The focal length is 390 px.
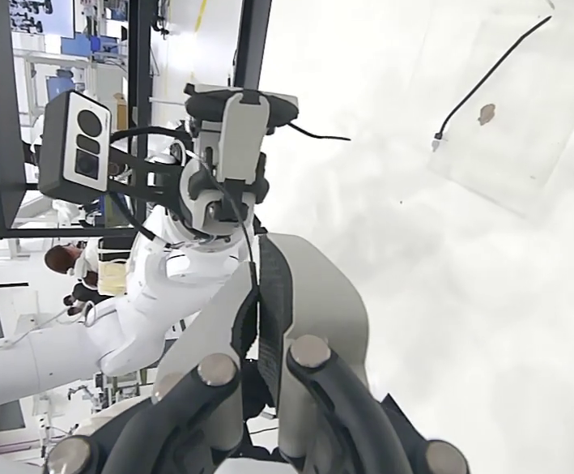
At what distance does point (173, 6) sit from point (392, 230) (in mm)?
4398

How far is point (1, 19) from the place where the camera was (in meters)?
0.902

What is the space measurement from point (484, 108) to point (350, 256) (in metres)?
0.194

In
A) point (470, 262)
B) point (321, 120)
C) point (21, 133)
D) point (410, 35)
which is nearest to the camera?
point (470, 262)

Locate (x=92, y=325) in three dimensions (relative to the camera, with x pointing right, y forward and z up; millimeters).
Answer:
(-259, 508, -123)

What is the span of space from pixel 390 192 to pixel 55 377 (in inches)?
18.12

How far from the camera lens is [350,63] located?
397mm

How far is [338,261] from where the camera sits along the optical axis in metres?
0.430

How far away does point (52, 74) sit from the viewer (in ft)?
13.182

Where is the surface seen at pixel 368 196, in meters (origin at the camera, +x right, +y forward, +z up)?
(0.079, 0.378, 0.034)

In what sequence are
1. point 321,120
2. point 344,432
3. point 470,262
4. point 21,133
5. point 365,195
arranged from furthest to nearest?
point 21,133 > point 321,120 > point 365,195 > point 470,262 > point 344,432

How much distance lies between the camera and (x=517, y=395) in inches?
9.61

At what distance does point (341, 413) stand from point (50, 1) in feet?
16.252

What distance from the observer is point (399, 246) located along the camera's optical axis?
1.116 feet

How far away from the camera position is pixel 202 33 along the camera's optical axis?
9.779 ft

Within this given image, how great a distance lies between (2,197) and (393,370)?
3.093ft

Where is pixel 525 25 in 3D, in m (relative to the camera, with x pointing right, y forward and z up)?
(0.147, 0.234, 0.128)

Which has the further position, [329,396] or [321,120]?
[321,120]

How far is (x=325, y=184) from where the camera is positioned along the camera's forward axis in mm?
447

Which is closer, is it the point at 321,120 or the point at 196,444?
the point at 196,444

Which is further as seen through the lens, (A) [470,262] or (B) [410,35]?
(B) [410,35]

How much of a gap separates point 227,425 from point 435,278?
0.837ft

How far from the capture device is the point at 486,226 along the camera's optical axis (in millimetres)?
264
